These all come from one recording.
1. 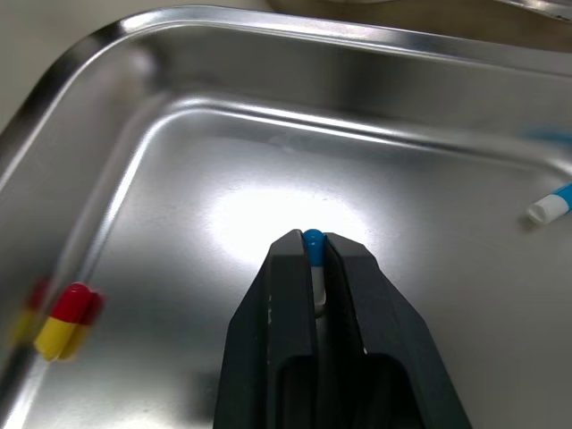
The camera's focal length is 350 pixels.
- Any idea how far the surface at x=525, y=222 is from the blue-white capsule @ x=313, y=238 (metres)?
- Roughly 0.075 meters.
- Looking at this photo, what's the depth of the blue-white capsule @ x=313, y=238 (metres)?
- Roughly 0.103 meters.
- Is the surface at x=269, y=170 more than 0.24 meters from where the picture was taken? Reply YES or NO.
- NO.
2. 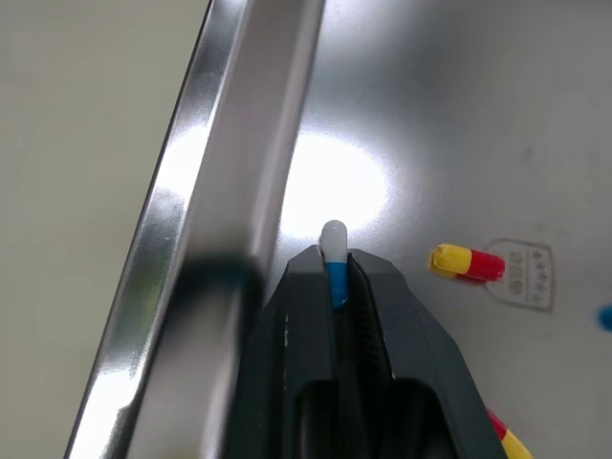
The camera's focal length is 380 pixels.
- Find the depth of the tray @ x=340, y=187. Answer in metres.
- Roughly 0.117 meters.
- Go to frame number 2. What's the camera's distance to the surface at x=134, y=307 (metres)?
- Roughly 0.083 meters.
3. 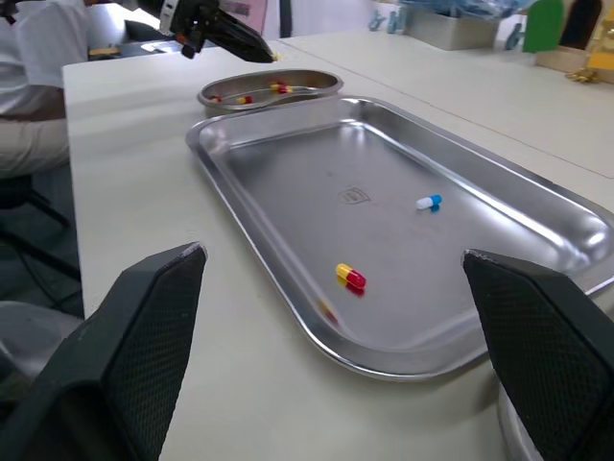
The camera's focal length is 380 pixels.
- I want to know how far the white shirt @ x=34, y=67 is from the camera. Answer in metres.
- Roughly 0.939 meters.
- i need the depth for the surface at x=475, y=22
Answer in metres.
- Roughly 0.648 meters.
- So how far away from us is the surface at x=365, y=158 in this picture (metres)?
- Roughly 0.345 meters.
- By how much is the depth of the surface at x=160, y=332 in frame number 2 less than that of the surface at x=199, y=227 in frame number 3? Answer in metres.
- 0.186 meters.
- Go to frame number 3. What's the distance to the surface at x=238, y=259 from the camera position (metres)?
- Roughly 0.240 meters.
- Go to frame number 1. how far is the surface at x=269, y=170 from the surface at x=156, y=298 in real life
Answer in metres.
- Roughly 0.056 meters.
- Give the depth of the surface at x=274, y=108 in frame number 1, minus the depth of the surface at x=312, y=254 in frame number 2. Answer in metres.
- 0.034 meters.
